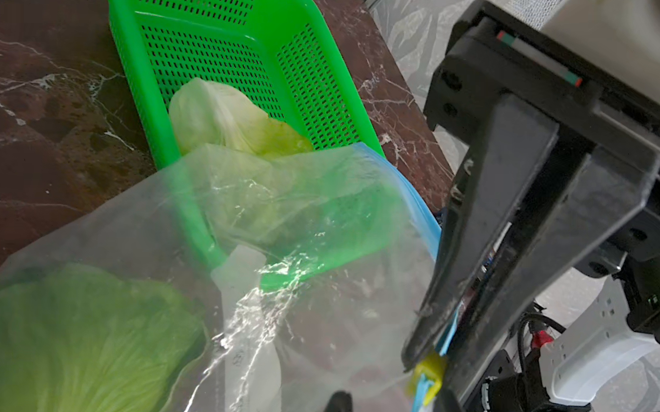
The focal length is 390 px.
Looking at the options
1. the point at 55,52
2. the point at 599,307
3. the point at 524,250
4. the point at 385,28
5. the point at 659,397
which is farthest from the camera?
the point at 385,28

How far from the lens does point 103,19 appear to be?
464 mm

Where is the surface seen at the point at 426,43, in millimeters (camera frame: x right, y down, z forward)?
(223, -347, 862)

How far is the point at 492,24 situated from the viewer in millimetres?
119

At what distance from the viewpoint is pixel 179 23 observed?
1.695 ft

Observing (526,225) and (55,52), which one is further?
(55,52)

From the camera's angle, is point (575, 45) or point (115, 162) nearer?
point (575, 45)

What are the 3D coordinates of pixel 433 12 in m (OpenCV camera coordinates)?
(0.233, -0.404, 0.836)

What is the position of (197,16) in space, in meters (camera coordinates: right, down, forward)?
(-0.162, -0.225, 0.524)

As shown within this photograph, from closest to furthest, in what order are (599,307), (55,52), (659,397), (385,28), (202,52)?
(599,307) < (55,52) < (202,52) < (659,397) < (385,28)

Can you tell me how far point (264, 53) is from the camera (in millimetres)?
588

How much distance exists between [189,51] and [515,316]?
502 mm

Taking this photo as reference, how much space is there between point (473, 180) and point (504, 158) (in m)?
0.01

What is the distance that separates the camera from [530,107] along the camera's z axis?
10.9cm

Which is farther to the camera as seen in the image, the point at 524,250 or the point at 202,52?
the point at 202,52

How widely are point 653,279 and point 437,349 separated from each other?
0.949 feet

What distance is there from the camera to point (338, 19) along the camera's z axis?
0.78 meters

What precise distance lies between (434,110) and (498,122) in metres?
0.04

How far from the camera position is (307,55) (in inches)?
21.83

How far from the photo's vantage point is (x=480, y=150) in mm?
112

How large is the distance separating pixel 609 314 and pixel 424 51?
0.68 metres

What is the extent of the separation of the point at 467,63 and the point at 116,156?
38.1 centimetres

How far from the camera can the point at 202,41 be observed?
529mm
